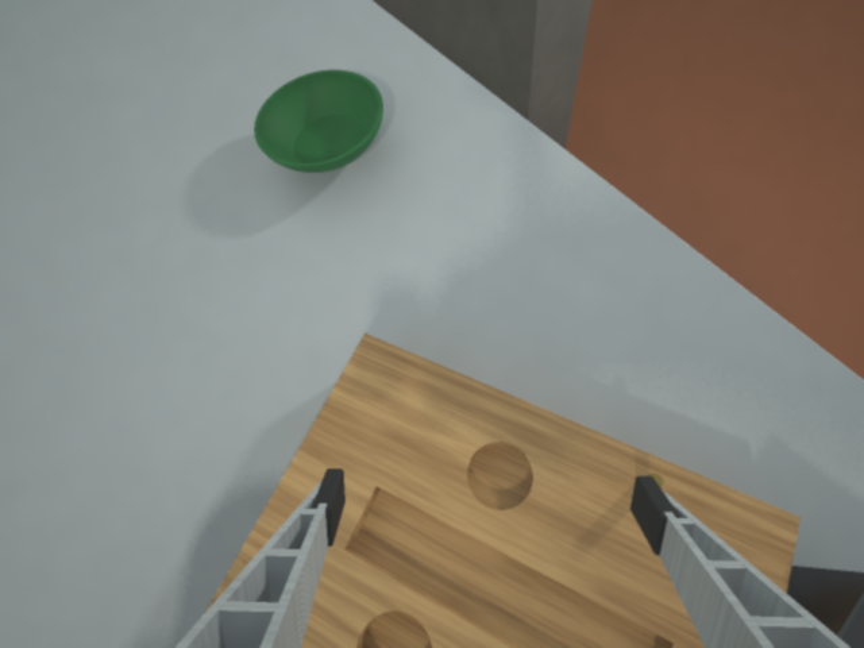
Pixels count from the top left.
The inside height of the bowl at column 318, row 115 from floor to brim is 24 millimeters.
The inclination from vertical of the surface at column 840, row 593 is 0 deg.
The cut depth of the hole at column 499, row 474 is 9 millimeters.
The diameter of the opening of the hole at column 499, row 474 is 30 millimeters.
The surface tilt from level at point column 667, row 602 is 0 deg.
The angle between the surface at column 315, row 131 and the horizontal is 0 deg.
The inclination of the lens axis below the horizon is 64 deg.
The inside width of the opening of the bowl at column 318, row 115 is 89 millimeters.
